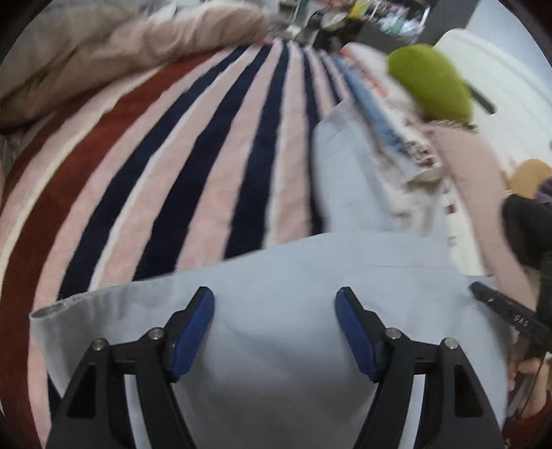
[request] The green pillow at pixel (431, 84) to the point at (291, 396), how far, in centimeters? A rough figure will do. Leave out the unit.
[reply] 81
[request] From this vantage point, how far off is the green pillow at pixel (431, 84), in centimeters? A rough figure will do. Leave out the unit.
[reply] 44
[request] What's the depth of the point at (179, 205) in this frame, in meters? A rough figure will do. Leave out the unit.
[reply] 0.18
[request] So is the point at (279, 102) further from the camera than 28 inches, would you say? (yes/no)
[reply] no
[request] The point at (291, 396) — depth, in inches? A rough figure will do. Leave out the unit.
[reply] 4
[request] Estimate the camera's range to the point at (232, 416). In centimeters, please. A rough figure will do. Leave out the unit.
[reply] 9
